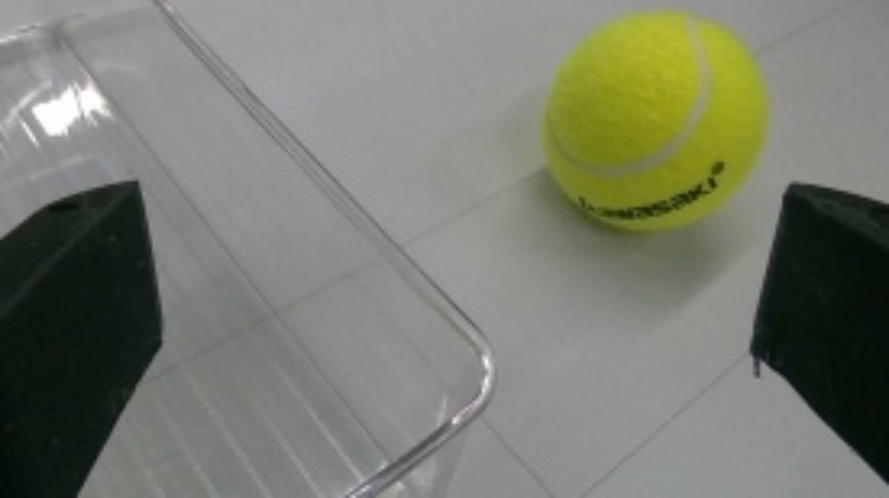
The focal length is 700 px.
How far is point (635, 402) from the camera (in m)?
0.195
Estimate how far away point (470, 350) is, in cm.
11.4
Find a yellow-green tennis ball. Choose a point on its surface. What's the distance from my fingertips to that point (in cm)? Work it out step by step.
Where the fingertips would meet: at (444, 248), depth: about 10.8 cm
Yellow-green tennis ball: at (654, 130), depth: about 19.2 cm
Forward = object depth - fingertip depth = 19.2 - 10.8 = 8.4 cm
Right of the fingertips: about 6.1 cm
Down from the fingertips: about -3.6 cm
Distance = sqrt(forward^2 + right^2 + down^2) = sqrt(8.4^2 + 6.1^2 + (-3.6)^2) = 11.0 cm
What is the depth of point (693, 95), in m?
0.190
